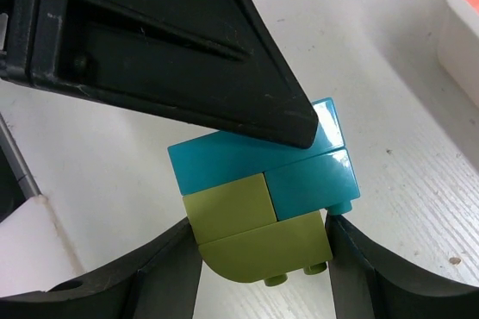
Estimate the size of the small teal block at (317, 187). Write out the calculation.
Actual size ≈ 3.1 cm
Edge pixels: (272, 201), (354, 177)
Size in the image = √((354 − 272)² + (201 − 177)²) = 85 px
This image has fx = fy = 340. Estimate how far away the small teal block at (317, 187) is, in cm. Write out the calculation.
Depth = focal length × actual size / size in the image = 340 × 3.1 / 85 = 12.4 cm
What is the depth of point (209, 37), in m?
0.10
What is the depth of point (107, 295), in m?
0.07
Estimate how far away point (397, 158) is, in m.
0.20
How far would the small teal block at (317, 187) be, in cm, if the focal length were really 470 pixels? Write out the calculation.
Depth = focal length × actual size / size in the image = 470 × 3.1 / 85 = 17.1 cm
